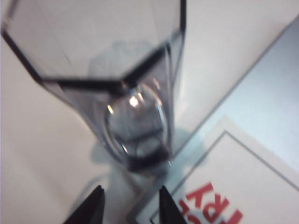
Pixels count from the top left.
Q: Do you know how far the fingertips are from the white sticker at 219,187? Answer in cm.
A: 6.6 centimetres
